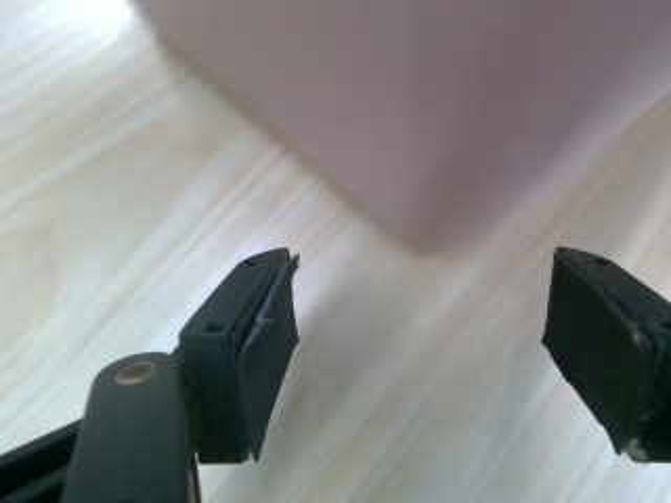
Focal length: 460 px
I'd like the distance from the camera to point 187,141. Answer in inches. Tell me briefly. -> From the lens, point 187,141 is about 6.1in away.
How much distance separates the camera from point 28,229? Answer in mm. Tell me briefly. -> Point 28,229 lies at roughly 144mm from the camera.
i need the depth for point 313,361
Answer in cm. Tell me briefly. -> The camera is separated from point 313,361 by 13.7cm.
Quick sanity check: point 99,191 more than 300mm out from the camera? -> no
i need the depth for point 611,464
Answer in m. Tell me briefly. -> Point 611,464 lies at roughly 0.130m from the camera.
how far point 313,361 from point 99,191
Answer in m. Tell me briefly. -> Point 313,361 and point 99,191 are 0.085m apart.
